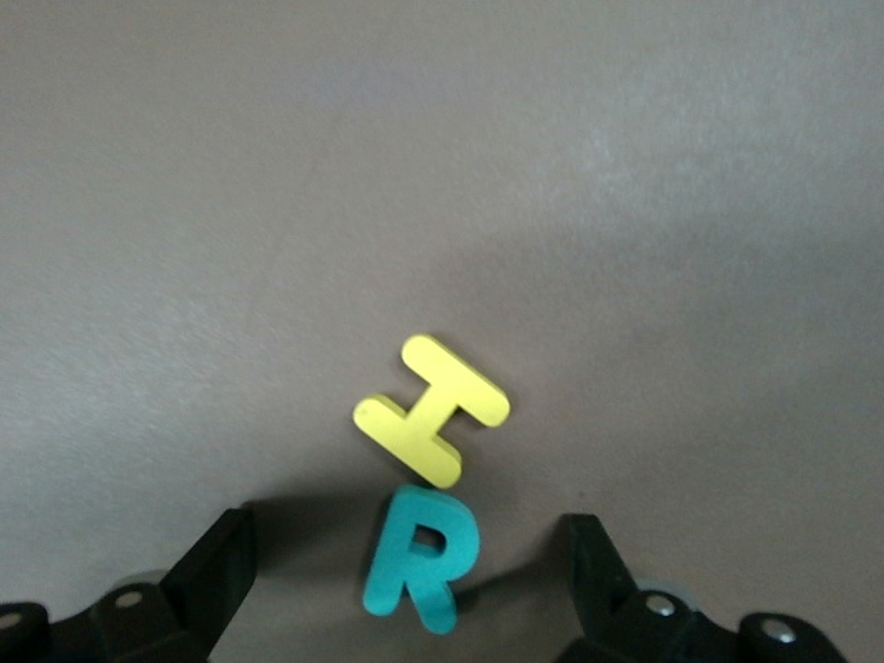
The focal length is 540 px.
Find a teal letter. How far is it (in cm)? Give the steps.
Pixel: (409, 565)
Edges: (412, 600), (444, 494)
Apparent size = sqrt((444 - 412)^2 + (600 - 494)^2) = 111 px
True size: about 2.9 cm
Depth = focal length * true size / apparent size = 540 * 2.9 / 111 = 14.1 cm
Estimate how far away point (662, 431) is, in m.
0.142
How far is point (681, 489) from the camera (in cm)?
14.3
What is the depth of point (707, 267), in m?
0.141
